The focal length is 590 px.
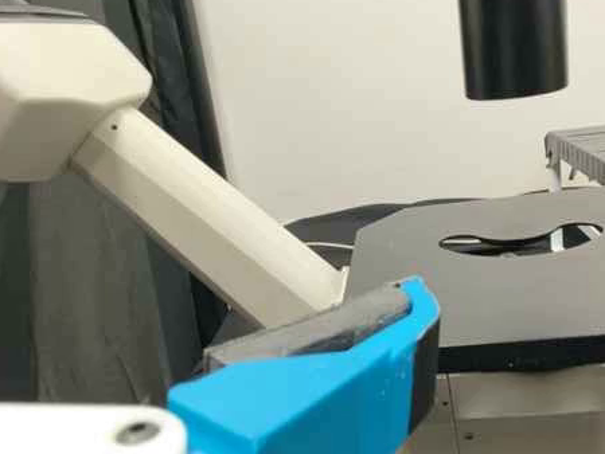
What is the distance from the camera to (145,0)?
1.135m

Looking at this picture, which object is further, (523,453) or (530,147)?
(530,147)

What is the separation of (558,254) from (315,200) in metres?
0.991

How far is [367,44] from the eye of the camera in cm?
114.1

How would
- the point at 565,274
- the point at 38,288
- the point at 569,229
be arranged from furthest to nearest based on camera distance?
the point at 38,288
the point at 569,229
the point at 565,274

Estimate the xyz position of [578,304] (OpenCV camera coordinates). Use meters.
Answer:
(0.114, 0.032, 0.237)

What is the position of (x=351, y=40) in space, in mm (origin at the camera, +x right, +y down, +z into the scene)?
(97, -367, 1147)

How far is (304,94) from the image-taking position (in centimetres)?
120.3

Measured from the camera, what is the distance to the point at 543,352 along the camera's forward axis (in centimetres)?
21.9

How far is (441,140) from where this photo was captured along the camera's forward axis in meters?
1.160

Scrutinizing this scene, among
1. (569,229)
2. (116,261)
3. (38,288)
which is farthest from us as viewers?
(116,261)

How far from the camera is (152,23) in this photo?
1157 millimetres

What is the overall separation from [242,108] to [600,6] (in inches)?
28.35

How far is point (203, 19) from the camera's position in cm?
121.4

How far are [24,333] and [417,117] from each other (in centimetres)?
78.0

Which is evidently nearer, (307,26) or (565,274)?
(565,274)

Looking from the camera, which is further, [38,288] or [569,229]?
[38,288]

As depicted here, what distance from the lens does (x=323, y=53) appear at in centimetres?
116.8

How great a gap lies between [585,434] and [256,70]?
1.063m

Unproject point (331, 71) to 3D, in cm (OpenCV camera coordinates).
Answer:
(5.8, -31.3, 117.4)

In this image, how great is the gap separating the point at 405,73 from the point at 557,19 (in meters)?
0.925

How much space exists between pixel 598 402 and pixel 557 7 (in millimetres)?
179

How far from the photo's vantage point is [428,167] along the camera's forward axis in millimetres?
1181
